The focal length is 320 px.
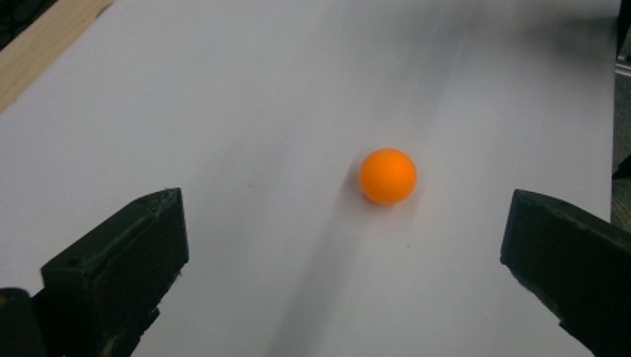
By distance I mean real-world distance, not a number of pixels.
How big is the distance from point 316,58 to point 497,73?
0.170 m

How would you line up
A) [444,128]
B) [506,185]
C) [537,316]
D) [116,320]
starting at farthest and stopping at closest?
[444,128], [506,185], [537,316], [116,320]

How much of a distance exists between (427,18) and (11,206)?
16.20 inches

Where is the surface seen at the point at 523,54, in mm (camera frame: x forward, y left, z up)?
(307, -198, 119)

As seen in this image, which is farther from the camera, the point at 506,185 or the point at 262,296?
the point at 506,185

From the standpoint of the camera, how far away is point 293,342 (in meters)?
0.209

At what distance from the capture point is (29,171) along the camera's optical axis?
0.269 metres

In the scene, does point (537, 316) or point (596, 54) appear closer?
point (537, 316)

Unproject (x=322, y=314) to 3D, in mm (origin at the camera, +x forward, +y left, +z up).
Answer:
(216, -4, -91)

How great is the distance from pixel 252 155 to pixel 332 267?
0.112 m

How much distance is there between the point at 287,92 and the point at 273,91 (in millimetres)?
14

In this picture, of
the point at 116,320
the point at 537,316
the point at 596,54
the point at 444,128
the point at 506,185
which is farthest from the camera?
the point at 596,54

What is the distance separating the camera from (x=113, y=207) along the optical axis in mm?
253

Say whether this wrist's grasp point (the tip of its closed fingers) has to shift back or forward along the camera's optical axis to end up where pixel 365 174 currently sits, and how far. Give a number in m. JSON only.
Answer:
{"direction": "forward", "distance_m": 0.113}

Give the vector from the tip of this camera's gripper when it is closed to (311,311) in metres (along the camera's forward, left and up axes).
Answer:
(0.103, 0.012, -0.082)

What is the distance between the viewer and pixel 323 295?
22.1cm

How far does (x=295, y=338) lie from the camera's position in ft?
0.689

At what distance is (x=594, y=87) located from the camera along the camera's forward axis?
28.7 cm

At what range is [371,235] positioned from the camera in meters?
0.237

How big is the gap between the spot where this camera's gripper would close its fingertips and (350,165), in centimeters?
15.2

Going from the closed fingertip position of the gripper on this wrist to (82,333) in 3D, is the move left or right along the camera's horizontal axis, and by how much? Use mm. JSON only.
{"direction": "left", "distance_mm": 49}

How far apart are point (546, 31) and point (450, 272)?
0.877 feet

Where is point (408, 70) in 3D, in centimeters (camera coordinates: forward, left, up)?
(30.3, -8.7, 10.2)

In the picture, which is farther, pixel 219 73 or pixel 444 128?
pixel 219 73

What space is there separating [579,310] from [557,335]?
185 millimetres

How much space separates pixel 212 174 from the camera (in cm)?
26.3

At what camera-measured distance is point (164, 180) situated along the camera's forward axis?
26.2 cm
